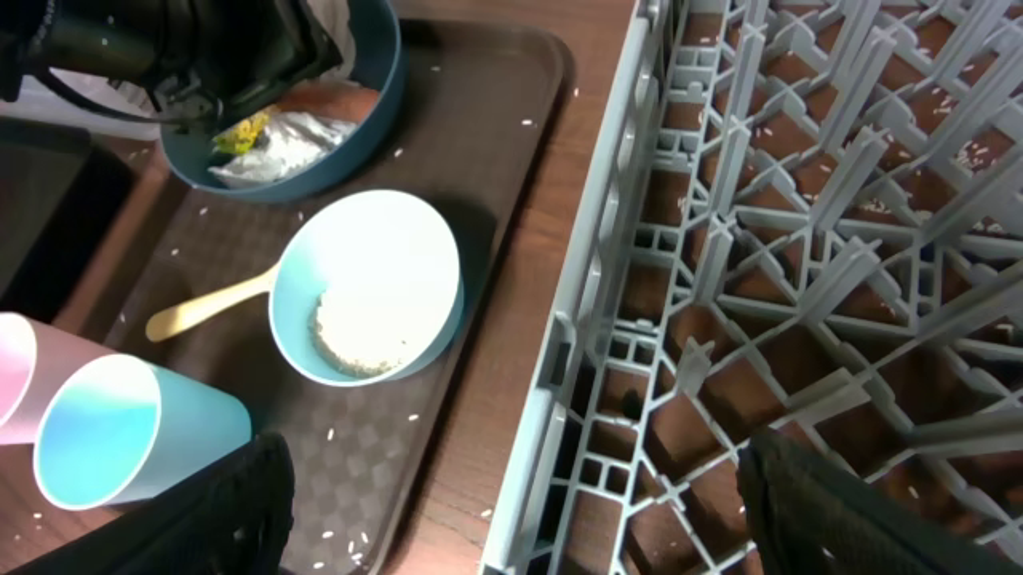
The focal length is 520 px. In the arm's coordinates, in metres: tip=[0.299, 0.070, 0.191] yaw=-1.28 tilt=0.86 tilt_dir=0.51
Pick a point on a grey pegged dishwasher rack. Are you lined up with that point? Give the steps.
Grey pegged dishwasher rack: pixel (790, 294)
Going straight down, the gripper lands at: (598, 495)
Gap right in the image ≈ 0.107 m
Gap up in the image ≈ 0.099 m
Image right, in the arm's axes = (cos(yaw), sin(yaw)) = (cos(-1.28), sin(-1.28)) = (0.287, -0.958)
Image up, in the arm's axes = (-sin(yaw), cos(yaw)) = (0.958, 0.287)
Move = gap right × image right + gap up × image up = 0.107 × (0.287, -0.958) + 0.099 × (0.958, 0.287) = (0.126, -0.074) m
Goal = tip + move = (0.299, 0.070) + (0.126, -0.074) = (0.425, -0.004) m
Length of the move = √(0.126² + (-0.074)²) = 0.146 m
Lined up (within 0.02 m)? 0.146 ≥ 0.02, so no
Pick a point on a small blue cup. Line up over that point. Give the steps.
Small blue cup: pixel (139, 425)
Going straight down, the gripper lands at: (598, 495)
Gap right in the image ≈ -0.280 m
Gap up in the image ≈ 0.039 m
Image right, in the arm's axes = (cos(yaw), sin(yaw)) = (cos(-1.28), sin(-1.28)) = (0.287, -0.958)
Image up, in the arm's axes = (-sin(yaw), cos(yaw)) = (0.958, 0.287)
Move = gap right × image right + gap up × image up = -0.280 × (0.287, -0.958) + 0.039 × (0.958, 0.287) = (-0.043, 0.279) m
Goal = tip + move = (0.299, 0.070) + (-0.043, 0.279) = (0.256, 0.349) m
Length of the move = √((-0.043)² + 0.279²) = 0.282 m
Lined up before moving (within 0.02 m)? 0.282 ≥ 0.02, so no
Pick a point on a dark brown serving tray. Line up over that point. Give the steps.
Dark brown serving tray: pixel (456, 157)
Going straight down, the gripper lands at: (598, 495)
Gap right in the image ≈ -0.088 m
Gap up in the image ≈ 0.226 m
Image right, in the arm's axes = (cos(yaw), sin(yaw)) = (cos(-1.28), sin(-1.28)) = (0.287, -0.958)
Image up, in the arm's axes = (-sin(yaw), cos(yaw)) = (0.958, 0.287)
Move = gap right × image right + gap up × image up = -0.088 × (0.287, -0.958) + 0.226 × (0.958, 0.287) = (0.191, 0.149) m
Goal = tip + move = (0.299, 0.070) + (0.191, 0.149) = (0.490, 0.219) m
Length of the move = √(0.191² + 0.149²) = 0.242 m
Lined up before moving (within 0.02 m)? 0.242 ≥ 0.02, so no
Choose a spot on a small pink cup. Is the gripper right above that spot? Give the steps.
Small pink cup: pixel (43, 353)
Going straight down, the gripper lands at: (598, 495)
Gap right in the image ≈ -0.308 m
Gap up in the image ≈ 0.073 m
Image right, in the arm's axes = (cos(yaw), sin(yaw)) = (cos(-1.28), sin(-1.28)) = (0.287, -0.958)
Image up, in the arm's axes = (-sin(yaw), cos(yaw)) = (0.958, 0.287)
Move = gap right × image right + gap up × image up = -0.308 × (0.287, -0.958) + 0.073 × (0.958, 0.287) = (-0.018, 0.316) m
Goal = tip + move = (0.299, 0.070) + (-0.018, 0.316) = (0.281, 0.386) m
Length of the move = √((-0.018)² + 0.316²) = 0.317 m
Lined up (within 0.02 m)? 0.317 ≥ 0.02, so no
